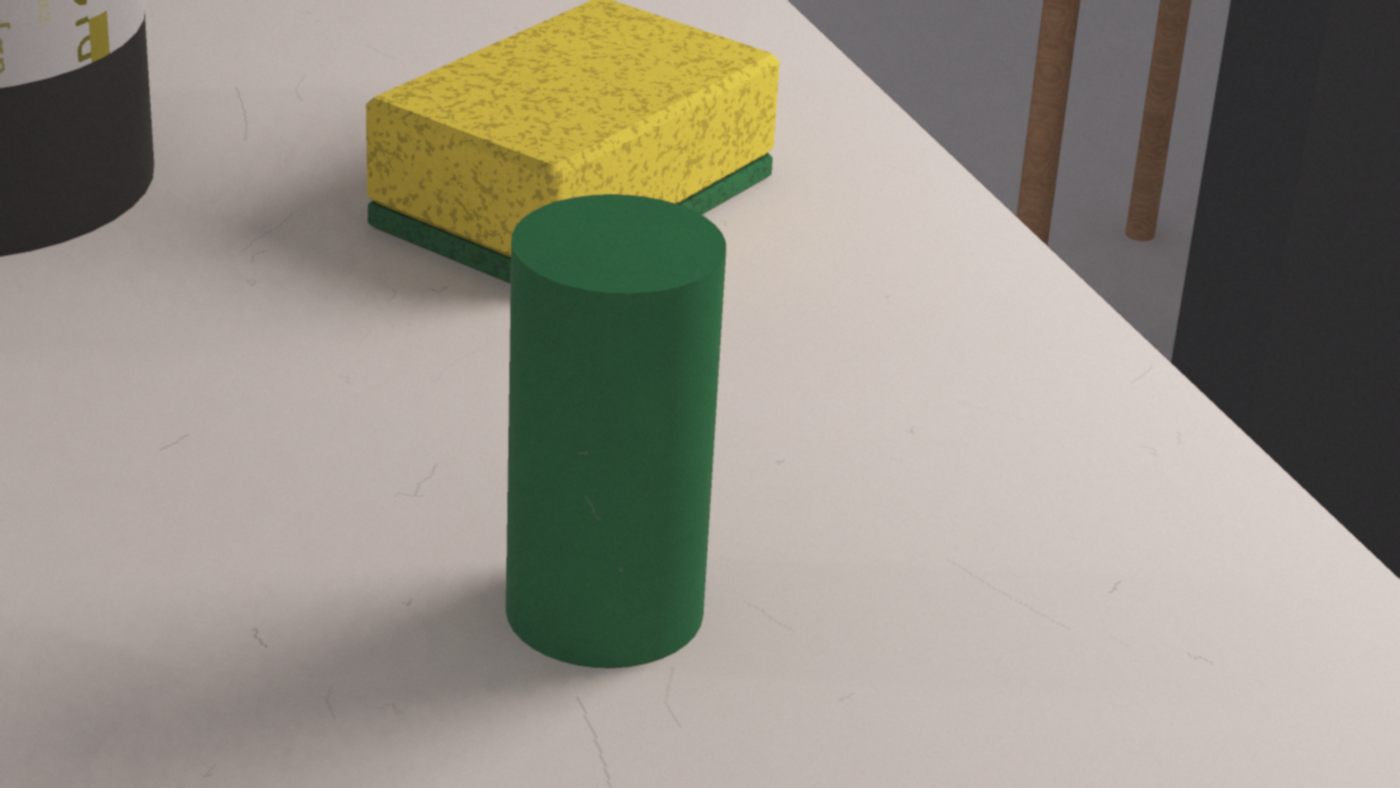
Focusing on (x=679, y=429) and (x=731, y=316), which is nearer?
(x=679, y=429)

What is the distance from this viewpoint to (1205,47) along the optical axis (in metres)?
2.865

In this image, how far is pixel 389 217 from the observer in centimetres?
58.6

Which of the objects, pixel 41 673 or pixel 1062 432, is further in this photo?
pixel 1062 432

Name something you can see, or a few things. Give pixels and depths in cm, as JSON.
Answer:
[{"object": "cylinder", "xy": [611, 426], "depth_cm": 42.7}]

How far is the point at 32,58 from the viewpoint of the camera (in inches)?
21.76

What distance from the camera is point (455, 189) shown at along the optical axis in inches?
22.41

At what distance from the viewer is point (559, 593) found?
0.446 meters

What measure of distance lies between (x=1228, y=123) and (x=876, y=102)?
102.3 centimetres

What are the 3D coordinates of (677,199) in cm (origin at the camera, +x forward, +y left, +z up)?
(59.3, 0.5, 4.4)

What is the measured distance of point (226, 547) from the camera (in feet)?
1.569

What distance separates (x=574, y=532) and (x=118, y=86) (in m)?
0.198

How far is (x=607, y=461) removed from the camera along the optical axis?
16.95 inches

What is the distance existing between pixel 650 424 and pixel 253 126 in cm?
24.1

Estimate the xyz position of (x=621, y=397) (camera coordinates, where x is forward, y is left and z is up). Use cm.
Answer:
(42.4, 1.3, -0.1)

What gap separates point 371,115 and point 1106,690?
221mm

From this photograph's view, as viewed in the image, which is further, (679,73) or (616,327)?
(679,73)

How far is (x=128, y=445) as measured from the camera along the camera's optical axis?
507 millimetres
